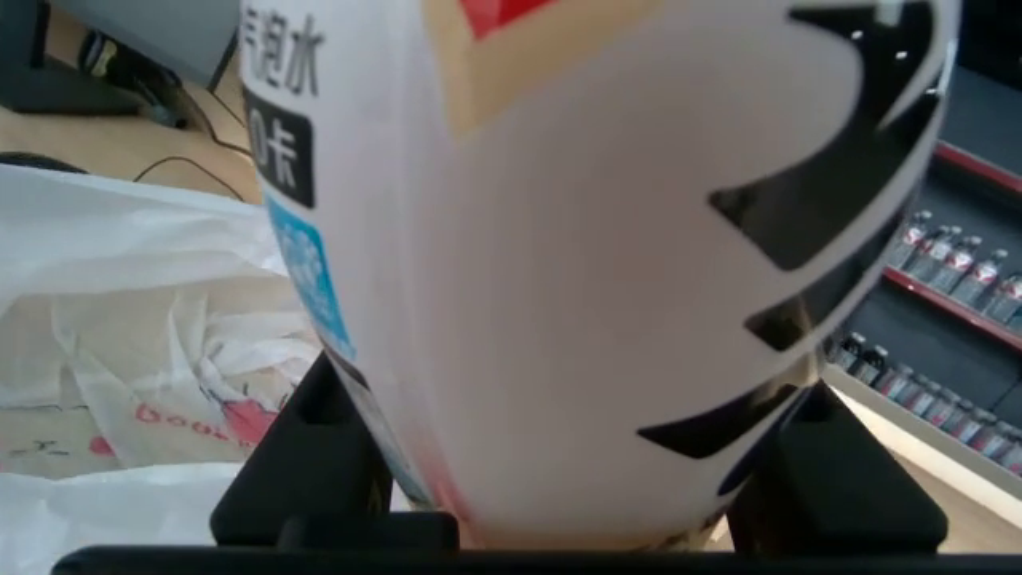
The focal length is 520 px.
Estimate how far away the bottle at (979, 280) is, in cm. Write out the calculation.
True span: about 19.4 cm
Opposite edges: (960, 301), (1006, 251)
Span in pixels = sqrt((1006 - 960)^2 + (301 - 251)^2) = 68 px
Depth = focal length * true span / span in pixels = 520 * 19.4 / 68 = 148.4 cm
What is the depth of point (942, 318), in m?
1.739
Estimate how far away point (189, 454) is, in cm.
28.5
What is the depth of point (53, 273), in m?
0.318
